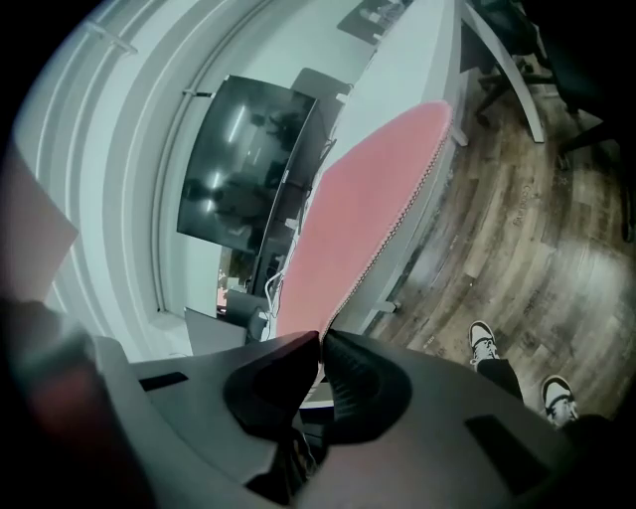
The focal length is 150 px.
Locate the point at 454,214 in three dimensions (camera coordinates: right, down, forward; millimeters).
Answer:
(762, -243, 681)

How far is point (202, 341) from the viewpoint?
72.8 centimetres

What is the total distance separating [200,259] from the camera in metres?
0.93

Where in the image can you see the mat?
(368, 198)

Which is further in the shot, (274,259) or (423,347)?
(274,259)

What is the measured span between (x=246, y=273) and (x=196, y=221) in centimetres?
99.7

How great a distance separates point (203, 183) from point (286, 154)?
314 mm

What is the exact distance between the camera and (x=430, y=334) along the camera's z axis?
644 mm

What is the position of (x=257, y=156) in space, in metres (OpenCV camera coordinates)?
(-0.214, -0.340, 0.436)

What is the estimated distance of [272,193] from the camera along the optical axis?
495 mm

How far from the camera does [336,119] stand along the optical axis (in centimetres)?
52.4

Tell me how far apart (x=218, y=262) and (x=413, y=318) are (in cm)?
132.5

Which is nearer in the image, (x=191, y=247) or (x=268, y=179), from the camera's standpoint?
(x=268, y=179)

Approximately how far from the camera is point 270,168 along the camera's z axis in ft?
1.51

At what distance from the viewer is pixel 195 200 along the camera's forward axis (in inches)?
17.21

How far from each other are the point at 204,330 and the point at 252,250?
2.057ft

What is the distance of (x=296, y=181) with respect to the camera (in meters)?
0.57

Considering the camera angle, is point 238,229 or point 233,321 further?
point 233,321
